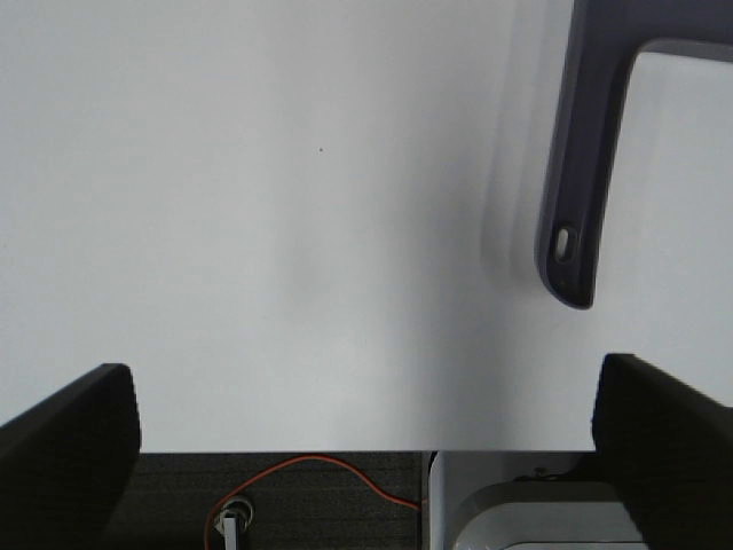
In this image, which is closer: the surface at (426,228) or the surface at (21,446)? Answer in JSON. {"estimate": "surface at (21,446)"}
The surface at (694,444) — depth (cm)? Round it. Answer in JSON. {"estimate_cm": 9}
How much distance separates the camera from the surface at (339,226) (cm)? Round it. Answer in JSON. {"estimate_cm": 35}
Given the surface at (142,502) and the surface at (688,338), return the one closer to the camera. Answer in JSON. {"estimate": "surface at (688,338)"}
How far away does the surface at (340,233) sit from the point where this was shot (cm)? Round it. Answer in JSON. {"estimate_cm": 35}
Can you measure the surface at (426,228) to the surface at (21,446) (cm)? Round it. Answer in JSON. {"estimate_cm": 28}
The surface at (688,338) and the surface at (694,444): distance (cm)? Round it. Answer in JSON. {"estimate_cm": 31}
